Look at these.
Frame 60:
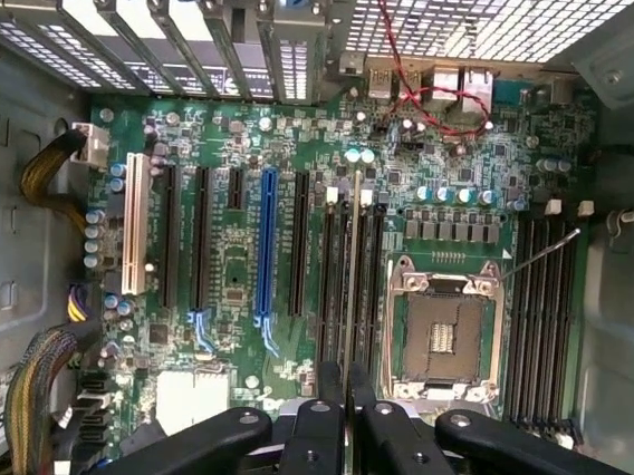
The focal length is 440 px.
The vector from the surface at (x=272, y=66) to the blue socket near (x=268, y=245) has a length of 10 centimeters.
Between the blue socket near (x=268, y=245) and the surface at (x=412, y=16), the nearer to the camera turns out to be the surface at (x=412, y=16).
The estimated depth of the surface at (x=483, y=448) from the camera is 9 centimeters.
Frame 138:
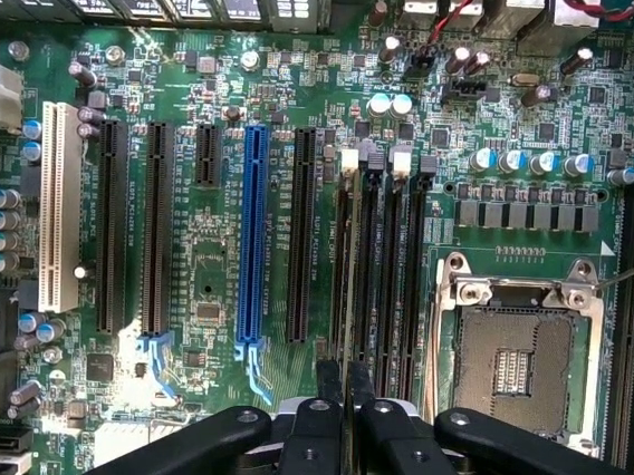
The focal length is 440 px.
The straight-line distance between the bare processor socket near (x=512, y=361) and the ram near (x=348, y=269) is 8 centimeters.
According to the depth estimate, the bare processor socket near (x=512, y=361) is 19 centimeters from the camera.
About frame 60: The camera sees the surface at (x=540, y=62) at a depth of 24 centimeters.
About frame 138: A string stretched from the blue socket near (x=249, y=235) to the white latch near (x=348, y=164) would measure 5 centimeters.
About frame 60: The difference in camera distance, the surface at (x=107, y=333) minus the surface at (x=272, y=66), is 6 centimeters.
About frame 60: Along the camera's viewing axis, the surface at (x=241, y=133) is 28 centimeters out.
